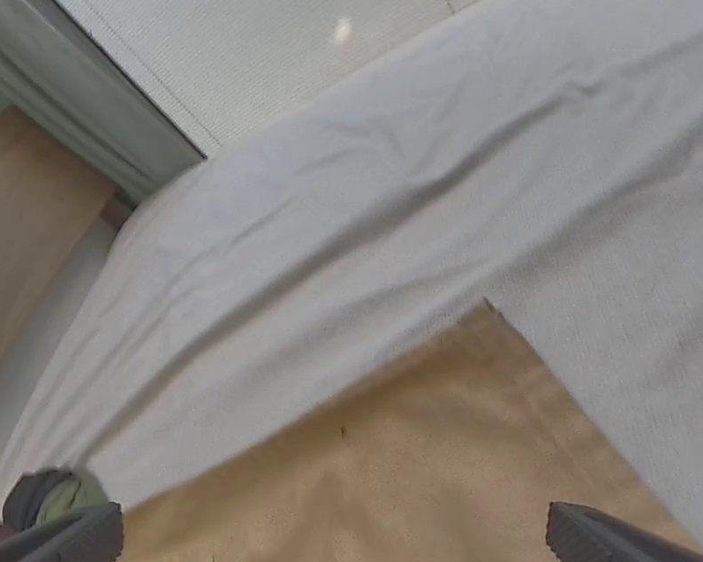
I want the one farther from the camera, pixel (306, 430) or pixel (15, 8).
Pixel (15, 8).

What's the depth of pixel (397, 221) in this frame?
0.459 meters.

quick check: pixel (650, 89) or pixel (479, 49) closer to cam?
Pixel (650, 89).

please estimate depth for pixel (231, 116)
1.157 meters.

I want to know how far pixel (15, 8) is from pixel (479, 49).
1.051 meters.

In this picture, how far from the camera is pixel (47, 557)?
0.061 meters.

